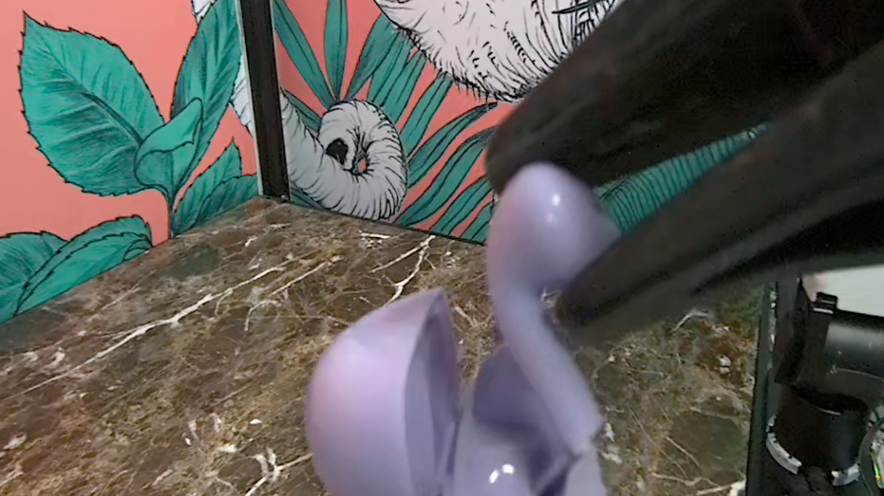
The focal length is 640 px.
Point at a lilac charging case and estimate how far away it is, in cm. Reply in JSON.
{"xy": [473, 467], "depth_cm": 8.0}
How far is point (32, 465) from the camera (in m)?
0.479
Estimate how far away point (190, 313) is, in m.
0.669
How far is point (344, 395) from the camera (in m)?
0.073
